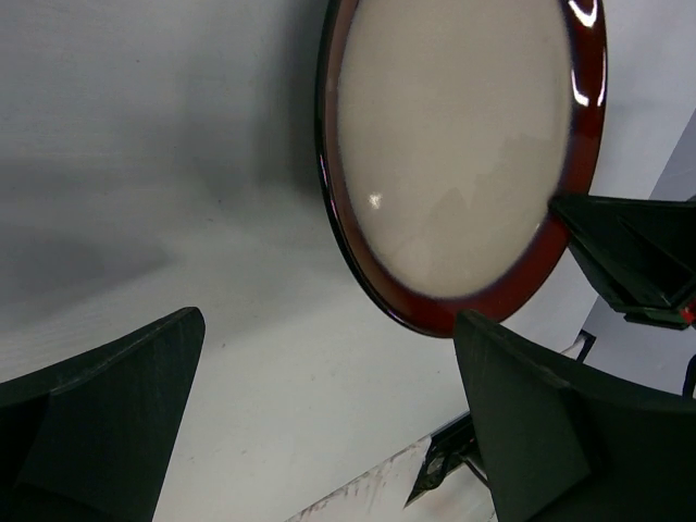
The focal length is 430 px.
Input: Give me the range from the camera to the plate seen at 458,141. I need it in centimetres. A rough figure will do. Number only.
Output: 22
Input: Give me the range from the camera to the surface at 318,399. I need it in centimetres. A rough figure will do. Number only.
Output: 28
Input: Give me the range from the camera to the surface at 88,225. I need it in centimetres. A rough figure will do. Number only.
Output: 14
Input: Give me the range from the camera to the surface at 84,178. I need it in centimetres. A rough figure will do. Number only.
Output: 13
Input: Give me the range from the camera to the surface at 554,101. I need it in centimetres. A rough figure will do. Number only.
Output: 24
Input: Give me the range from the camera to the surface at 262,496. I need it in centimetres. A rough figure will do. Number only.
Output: 29
